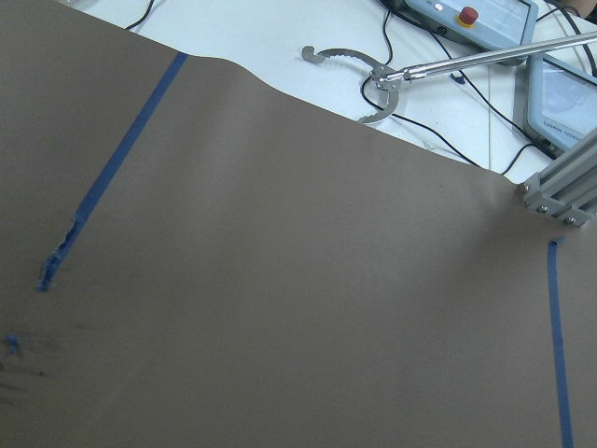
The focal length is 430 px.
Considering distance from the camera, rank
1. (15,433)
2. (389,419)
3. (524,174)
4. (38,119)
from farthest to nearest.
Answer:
(524,174) > (38,119) > (389,419) > (15,433)

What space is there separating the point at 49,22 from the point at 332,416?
41.1 cm

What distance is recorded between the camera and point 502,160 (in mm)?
629

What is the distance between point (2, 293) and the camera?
0.274 meters

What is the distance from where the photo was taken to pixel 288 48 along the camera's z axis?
2.039ft

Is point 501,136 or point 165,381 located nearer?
point 165,381

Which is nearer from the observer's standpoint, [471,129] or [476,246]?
[476,246]

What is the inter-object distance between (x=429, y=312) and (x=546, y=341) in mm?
110

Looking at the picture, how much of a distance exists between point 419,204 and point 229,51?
34.9 centimetres

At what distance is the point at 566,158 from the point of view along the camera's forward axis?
1.304ft

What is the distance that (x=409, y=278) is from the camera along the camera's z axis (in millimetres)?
363

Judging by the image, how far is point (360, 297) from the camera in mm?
342

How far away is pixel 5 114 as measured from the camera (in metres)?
0.335

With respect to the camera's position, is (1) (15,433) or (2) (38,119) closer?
(1) (15,433)

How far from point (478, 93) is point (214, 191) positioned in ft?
1.718

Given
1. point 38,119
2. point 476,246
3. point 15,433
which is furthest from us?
point 476,246

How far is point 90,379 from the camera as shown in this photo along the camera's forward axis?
0.264m

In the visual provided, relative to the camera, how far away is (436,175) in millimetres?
429

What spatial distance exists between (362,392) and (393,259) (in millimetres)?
114

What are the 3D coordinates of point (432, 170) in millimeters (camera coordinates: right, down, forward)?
(133, -56, 431)

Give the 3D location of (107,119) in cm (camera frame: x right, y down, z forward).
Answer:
(-15.8, -8.9, 35.8)

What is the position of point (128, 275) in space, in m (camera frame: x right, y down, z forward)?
(-0.118, 0.034, 0.301)

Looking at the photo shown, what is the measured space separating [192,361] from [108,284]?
7.8cm
